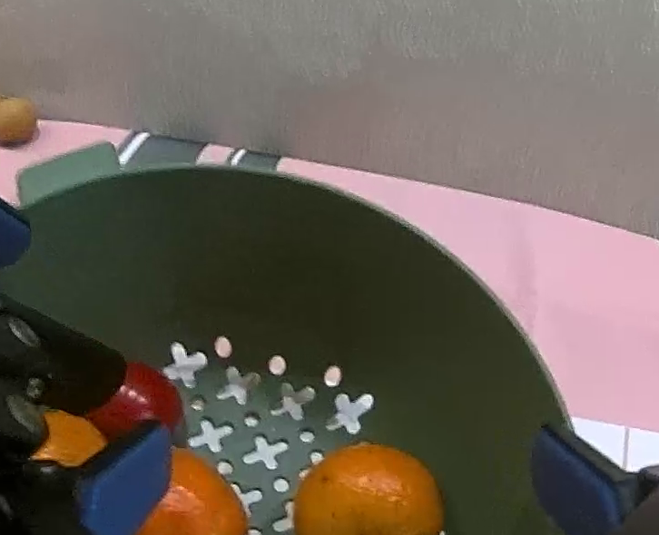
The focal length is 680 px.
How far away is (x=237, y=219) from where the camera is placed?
20.2 centimetres

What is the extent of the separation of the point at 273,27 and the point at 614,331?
0.205 meters

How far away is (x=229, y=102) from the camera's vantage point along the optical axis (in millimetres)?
328

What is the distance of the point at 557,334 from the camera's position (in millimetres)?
254

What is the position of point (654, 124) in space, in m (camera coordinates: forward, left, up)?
(0.295, -0.156, 0.069)

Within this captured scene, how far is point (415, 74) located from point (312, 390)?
15.6cm

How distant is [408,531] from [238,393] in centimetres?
8.9

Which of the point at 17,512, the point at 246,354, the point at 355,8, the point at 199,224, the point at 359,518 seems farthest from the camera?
the point at 355,8

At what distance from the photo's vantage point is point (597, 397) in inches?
9.37

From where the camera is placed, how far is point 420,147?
321 millimetres

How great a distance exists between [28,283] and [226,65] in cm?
16.7

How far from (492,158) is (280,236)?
0.153 meters

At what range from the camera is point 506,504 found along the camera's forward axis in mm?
168

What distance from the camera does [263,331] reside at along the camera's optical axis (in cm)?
23.3

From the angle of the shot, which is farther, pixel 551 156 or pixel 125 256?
pixel 551 156

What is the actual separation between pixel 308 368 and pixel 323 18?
6.45 inches

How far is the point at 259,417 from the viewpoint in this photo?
0.773 feet

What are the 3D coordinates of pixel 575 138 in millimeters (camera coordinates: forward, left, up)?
(306, -117, 62)

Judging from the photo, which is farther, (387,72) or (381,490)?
(387,72)

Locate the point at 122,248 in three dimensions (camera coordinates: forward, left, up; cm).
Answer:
(20.6, 6.4, 0.6)

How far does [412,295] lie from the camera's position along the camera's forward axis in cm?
19.2

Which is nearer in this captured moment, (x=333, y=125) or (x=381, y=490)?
(x=381, y=490)

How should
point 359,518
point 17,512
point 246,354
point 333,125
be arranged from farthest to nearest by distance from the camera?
point 333,125 > point 246,354 > point 359,518 > point 17,512
